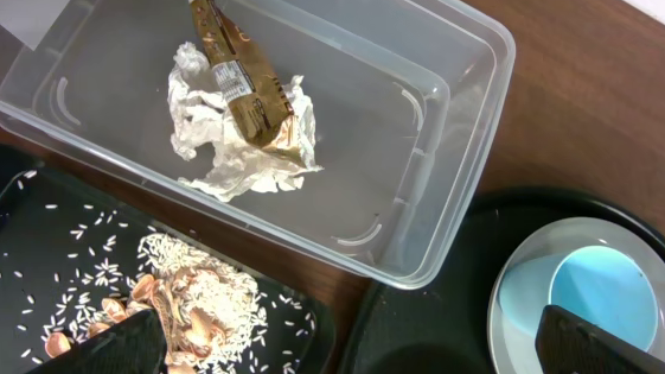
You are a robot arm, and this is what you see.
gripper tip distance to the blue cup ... 260 mm
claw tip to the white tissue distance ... 189 mm
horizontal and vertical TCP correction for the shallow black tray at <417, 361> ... right by 51 mm, then down by 185 mm
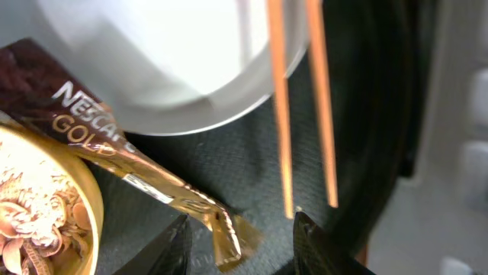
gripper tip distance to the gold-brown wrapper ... 107 mm
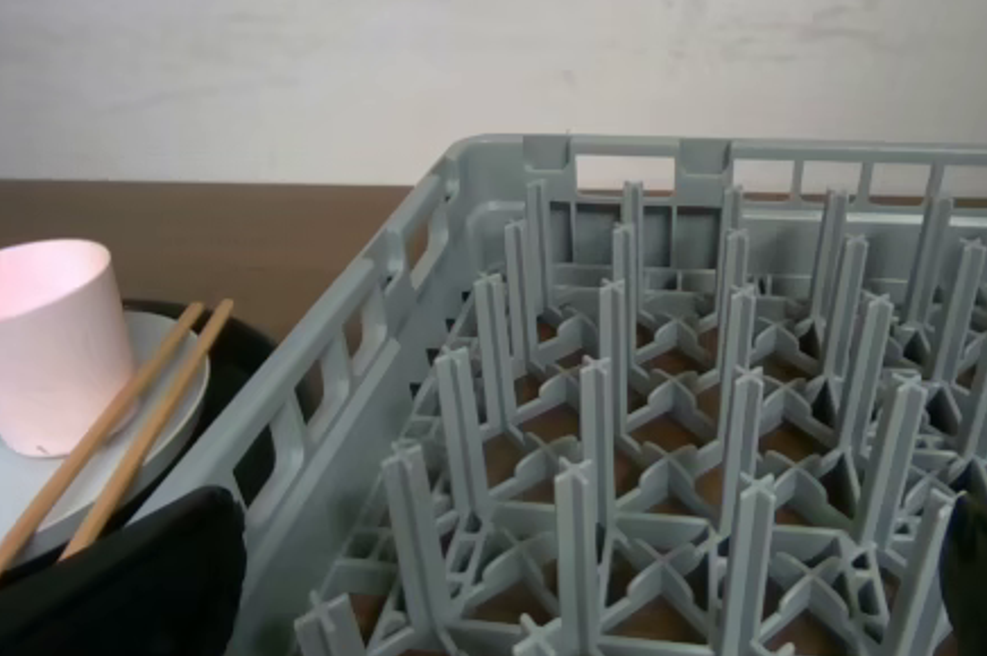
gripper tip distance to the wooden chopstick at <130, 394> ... 332 mm
